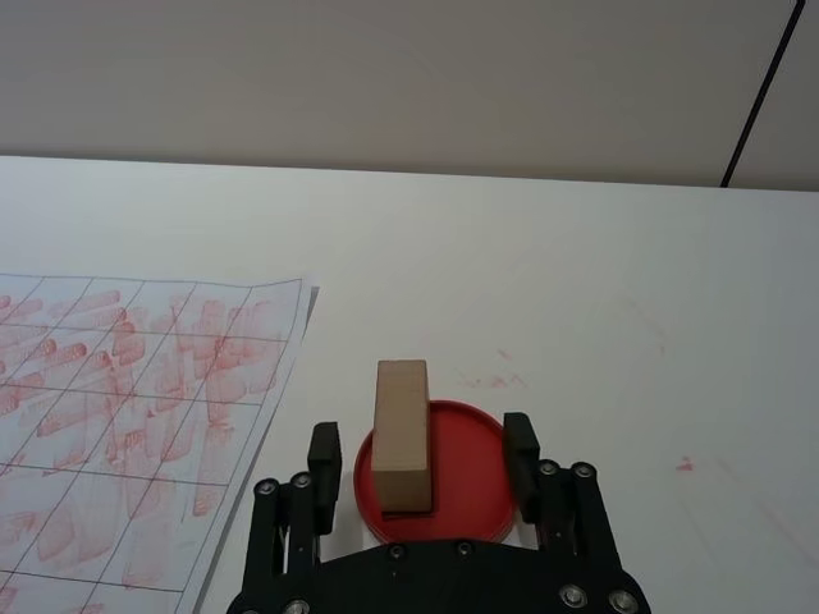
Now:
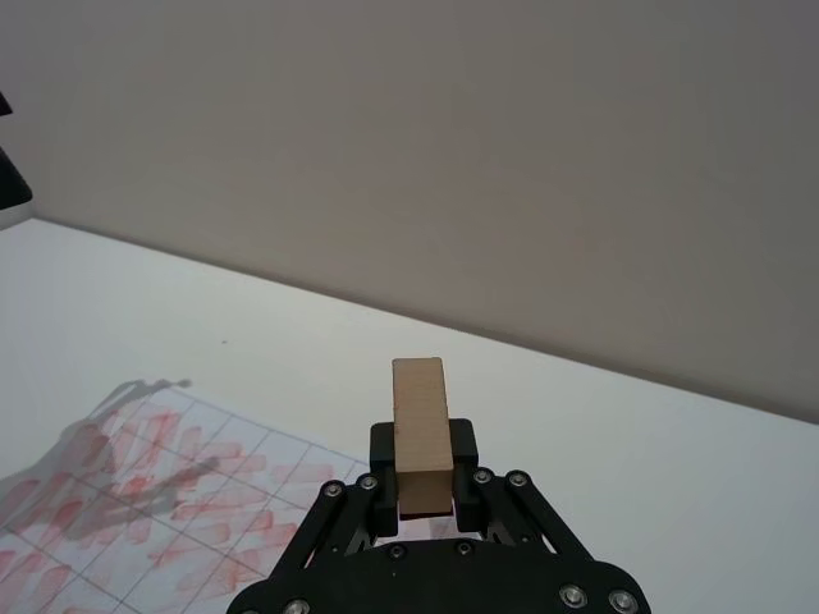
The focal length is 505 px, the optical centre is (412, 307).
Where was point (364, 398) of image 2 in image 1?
[149, 234]
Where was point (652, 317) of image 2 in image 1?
[412, 106]
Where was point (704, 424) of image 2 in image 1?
[471, 193]
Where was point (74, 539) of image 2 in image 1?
out of view
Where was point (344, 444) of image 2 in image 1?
[132, 273]
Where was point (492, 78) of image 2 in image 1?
out of view
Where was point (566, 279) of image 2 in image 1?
[329, 82]
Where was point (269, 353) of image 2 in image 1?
[34, 218]
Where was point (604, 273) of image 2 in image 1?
[360, 66]
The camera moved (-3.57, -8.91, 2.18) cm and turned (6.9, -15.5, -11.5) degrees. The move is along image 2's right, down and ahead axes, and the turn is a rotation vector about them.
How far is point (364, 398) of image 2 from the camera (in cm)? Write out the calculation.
In image 1: (149, 234)
Lens distortion: small
Without the rotation = (149, 234) rotated by (-6.9, 15.5, 11.5) degrees = (318, 266)
Shift in y = 266 - 398 = -132 px
Pixels from centre = 266 - 307 = -41 px
Depth = (focal length × move down - pixels from centre × move ahead) / shift = (505 × (-8.91) - (-41) × 2.18) / (-132) = (-4499.55 - (-89.38)) / (-132) = -4410.17 / (-132) = 33.4 cm
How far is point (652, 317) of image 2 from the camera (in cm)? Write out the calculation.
In image 1: (412, 106)
Lens distortion: small
Without the rotation = (412, 106) rotated by (-6.9, 15.5, 11.5) degrees = (584, 184)
Shift in y = 184 - 317 = -133 px
Pixels from centre = 184 - 307 = -123 px
Depth = (focal length × move down - pixels from centre × move ahead) / shift = (505 × (-8.91) - (-123) × 2.18) / (-133) = (-4499.55 - (-268.14)) / (-133) = -4231.41 / (-133) = 31.8 cm
